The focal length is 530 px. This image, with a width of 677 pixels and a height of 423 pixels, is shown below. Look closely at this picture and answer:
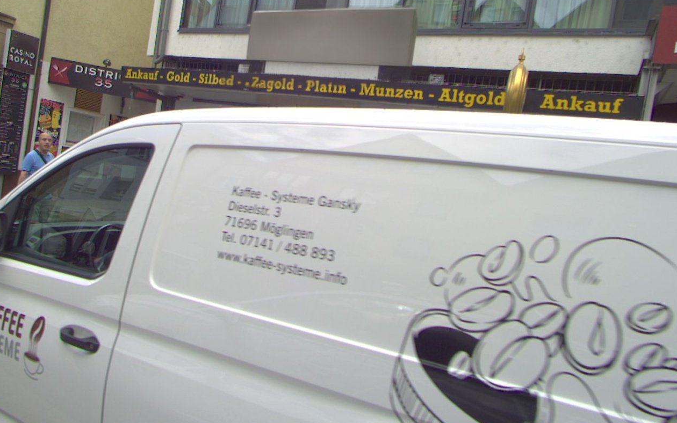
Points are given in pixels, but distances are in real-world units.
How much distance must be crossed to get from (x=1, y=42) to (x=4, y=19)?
47cm

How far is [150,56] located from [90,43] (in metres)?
2.16

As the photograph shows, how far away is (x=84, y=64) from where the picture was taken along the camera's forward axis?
12481 millimetres

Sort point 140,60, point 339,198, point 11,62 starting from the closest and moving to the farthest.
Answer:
point 339,198 → point 11,62 → point 140,60

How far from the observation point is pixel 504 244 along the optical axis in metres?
1.49

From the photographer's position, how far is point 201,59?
1125 centimetres

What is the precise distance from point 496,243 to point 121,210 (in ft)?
4.06

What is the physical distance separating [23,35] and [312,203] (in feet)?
39.5

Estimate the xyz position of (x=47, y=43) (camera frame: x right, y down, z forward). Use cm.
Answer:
(-677, -376, 1155)

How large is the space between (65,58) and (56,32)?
0.61m

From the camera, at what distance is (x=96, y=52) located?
42.1 ft

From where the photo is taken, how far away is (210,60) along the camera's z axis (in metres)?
11.3

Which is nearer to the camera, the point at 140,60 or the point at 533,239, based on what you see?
the point at 533,239

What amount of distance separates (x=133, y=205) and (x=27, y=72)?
11.3 meters

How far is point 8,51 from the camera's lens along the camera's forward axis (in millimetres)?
10452

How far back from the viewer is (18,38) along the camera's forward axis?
10593mm

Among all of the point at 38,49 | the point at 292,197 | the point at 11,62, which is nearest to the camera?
the point at 292,197

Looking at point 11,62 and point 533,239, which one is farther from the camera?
point 11,62

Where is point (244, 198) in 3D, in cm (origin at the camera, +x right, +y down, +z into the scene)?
(-30, -4, 167)

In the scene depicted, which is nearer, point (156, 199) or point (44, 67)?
point (156, 199)

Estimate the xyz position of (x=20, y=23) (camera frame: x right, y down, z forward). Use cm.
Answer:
(-705, -401, 1093)

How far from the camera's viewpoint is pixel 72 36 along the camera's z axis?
12087mm

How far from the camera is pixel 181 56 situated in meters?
11.4
